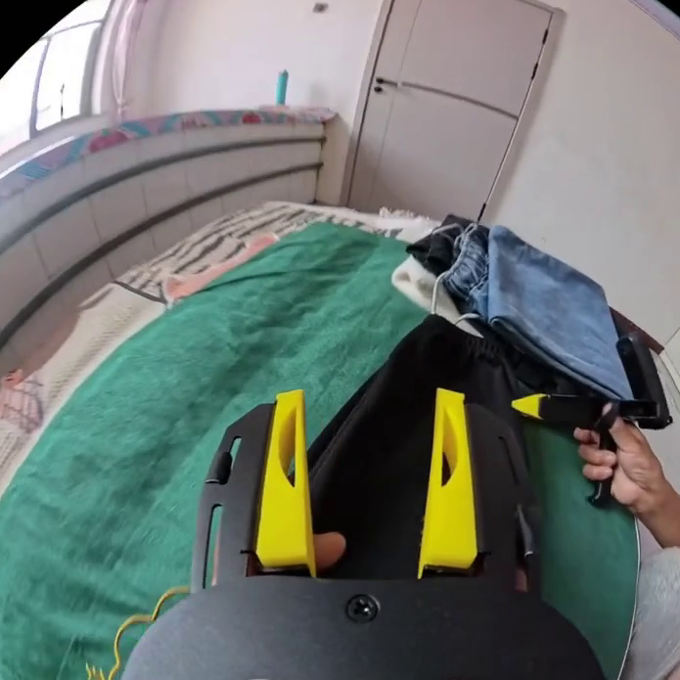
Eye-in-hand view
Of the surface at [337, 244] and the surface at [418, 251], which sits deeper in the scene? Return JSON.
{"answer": "surface at [337, 244]"}

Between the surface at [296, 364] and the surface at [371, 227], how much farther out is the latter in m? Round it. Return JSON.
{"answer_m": 0.43}

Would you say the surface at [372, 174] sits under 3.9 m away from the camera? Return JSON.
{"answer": true}

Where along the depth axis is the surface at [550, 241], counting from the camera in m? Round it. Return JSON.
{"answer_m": 1.98}

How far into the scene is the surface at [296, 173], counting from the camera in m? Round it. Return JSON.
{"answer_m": 2.14}

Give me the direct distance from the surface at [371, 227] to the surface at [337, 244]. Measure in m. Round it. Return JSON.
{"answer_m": 0.20}

